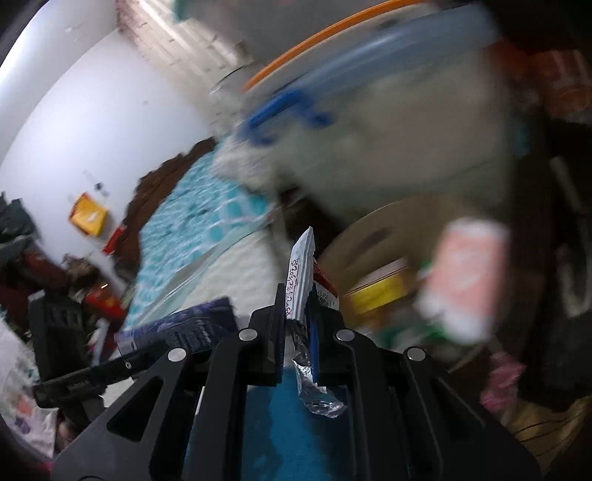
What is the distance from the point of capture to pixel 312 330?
0.087 m

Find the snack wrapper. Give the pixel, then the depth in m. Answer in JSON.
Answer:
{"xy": [302, 266], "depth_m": 0.115}

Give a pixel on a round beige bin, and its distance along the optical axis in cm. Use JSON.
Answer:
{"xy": [370, 229], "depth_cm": 29.1}

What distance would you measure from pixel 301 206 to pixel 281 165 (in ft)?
0.388

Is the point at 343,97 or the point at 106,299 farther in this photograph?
the point at 106,299

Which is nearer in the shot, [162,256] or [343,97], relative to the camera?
[343,97]

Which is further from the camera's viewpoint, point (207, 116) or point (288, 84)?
point (207, 116)

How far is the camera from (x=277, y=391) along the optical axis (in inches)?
6.95

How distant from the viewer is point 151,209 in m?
1.952

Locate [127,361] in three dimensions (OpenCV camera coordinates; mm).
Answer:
(-138, 100, 129)

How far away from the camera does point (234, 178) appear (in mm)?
569

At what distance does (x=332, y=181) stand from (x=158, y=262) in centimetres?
119.6

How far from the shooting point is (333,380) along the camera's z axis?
6.7 centimetres

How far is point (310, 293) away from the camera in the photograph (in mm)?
110

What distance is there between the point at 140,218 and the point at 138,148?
29.21 inches

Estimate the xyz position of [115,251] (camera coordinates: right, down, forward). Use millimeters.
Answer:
(-1878, 133, 1841)

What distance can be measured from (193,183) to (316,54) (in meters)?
2.020

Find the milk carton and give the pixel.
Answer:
[178,329]

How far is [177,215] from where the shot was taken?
168.7cm

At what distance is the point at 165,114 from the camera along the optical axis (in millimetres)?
1873
